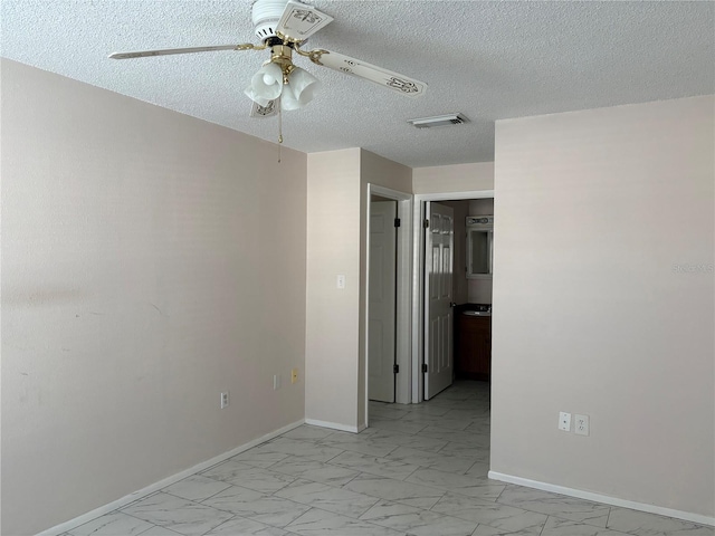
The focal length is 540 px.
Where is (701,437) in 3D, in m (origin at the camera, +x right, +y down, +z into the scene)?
(1.89, 0.93, 2.96)

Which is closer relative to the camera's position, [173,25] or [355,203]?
[173,25]

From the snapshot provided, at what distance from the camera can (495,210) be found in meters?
3.55

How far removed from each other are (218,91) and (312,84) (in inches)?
49.0

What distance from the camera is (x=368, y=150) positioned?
14.8 feet

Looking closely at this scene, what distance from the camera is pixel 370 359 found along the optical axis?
219 inches

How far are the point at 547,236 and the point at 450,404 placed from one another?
8.30ft

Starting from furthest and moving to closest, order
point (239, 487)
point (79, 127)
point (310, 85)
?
point (239, 487) → point (79, 127) → point (310, 85)

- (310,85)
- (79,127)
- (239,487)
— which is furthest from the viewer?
(239,487)

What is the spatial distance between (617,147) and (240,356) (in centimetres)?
288

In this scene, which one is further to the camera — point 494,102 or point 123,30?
point 494,102

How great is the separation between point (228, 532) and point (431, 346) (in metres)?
3.14

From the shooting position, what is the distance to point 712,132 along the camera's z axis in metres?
2.96

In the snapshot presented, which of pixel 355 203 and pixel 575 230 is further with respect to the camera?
pixel 355 203

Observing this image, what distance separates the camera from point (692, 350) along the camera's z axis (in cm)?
299

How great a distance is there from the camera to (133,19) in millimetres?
2086

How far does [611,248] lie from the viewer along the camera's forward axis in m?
3.20

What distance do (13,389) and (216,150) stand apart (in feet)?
6.36

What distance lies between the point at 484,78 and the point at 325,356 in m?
2.71

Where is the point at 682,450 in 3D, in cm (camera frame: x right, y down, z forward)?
(182, 102, 301)

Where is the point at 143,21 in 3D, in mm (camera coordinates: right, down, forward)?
(-838, -965, 2105)

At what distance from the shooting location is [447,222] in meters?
5.92

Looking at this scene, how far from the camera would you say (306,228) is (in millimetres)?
4723
